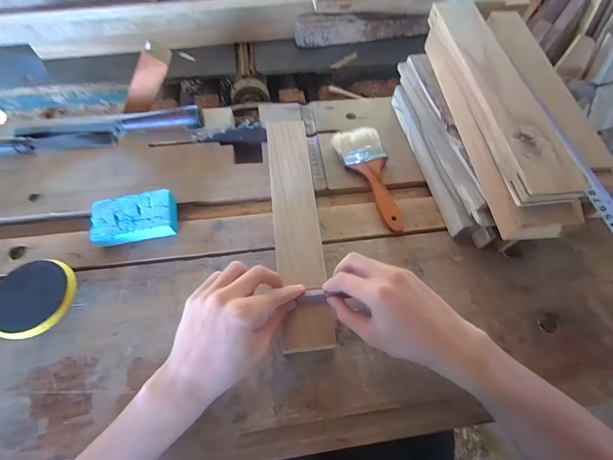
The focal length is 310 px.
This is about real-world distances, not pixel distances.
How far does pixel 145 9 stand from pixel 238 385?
797 millimetres

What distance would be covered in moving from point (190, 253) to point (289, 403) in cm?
22.5

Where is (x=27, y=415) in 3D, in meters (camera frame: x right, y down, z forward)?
(-0.292, 0.194, 0.325)

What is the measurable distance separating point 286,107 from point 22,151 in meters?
0.415

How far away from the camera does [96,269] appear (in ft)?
1.312

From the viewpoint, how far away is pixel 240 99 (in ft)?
2.336

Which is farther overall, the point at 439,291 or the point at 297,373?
the point at 439,291

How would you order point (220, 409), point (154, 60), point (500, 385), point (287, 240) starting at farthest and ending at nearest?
point (154, 60)
point (287, 240)
point (220, 409)
point (500, 385)

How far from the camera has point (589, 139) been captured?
39.4cm

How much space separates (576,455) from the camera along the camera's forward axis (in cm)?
27.7

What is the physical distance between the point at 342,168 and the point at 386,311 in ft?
0.871

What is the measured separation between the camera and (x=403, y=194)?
48.6 cm

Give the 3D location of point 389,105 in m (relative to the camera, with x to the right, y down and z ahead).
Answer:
(0.149, -0.224, 0.559)

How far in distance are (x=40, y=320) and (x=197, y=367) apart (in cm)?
20.7

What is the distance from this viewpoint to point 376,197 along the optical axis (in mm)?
458

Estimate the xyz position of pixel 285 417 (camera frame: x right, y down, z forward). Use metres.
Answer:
(-0.023, 0.200, 0.332)

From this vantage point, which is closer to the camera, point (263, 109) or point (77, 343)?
point (77, 343)

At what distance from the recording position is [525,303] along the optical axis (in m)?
0.396

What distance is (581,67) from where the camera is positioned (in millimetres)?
1711

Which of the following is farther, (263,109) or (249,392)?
(263,109)

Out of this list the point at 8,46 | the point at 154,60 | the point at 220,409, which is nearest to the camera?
the point at 220,409

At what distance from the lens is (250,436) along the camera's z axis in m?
0.334

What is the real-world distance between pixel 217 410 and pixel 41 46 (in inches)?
34.08
